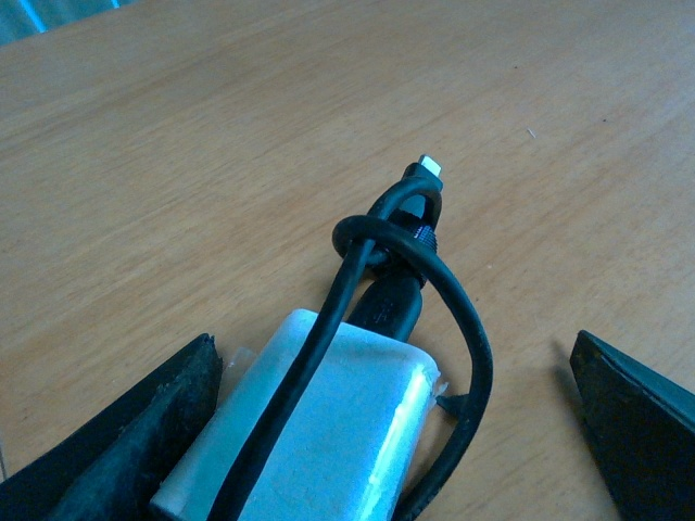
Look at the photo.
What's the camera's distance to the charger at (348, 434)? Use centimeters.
7.9

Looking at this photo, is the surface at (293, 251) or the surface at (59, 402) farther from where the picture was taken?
surface at (293, 251)

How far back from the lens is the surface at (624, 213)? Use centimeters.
14.2

